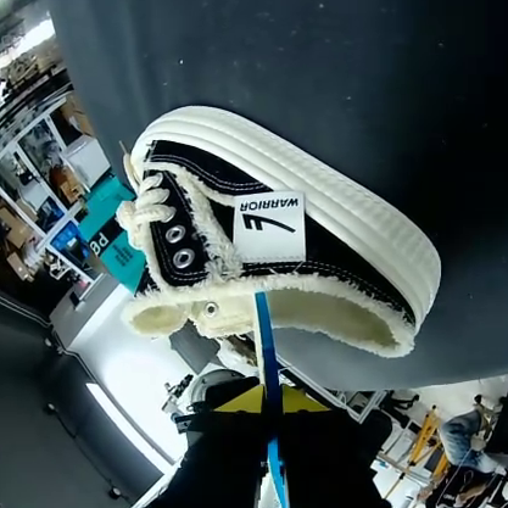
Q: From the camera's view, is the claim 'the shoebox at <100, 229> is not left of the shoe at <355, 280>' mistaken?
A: yes
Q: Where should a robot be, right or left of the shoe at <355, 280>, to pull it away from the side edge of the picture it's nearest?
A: left
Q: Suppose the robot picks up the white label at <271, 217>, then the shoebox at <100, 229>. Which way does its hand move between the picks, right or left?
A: left
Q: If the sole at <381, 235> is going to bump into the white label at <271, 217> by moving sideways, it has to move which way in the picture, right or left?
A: left
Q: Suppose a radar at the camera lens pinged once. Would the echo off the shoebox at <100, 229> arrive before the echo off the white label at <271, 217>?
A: no
